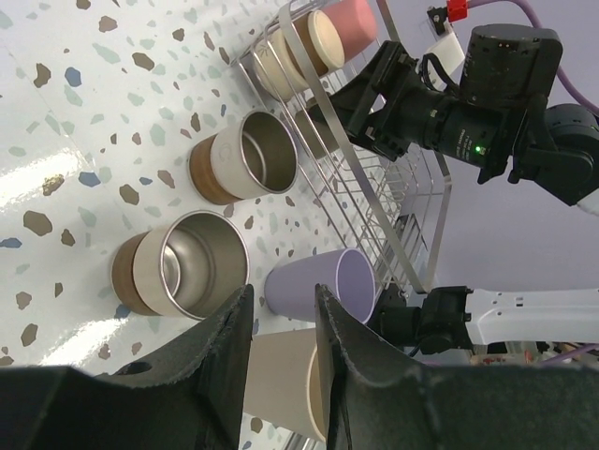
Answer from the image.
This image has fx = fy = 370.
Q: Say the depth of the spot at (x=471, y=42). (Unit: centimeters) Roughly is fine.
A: 30 centimeters
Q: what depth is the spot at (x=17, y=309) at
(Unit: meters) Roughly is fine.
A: 0.23 meters
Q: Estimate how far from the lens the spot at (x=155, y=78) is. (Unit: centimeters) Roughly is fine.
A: 34 centimeters
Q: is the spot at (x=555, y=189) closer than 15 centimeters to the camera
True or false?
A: False
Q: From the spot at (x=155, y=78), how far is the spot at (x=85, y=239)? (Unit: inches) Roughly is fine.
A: 7 inches
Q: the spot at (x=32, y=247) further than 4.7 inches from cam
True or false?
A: True
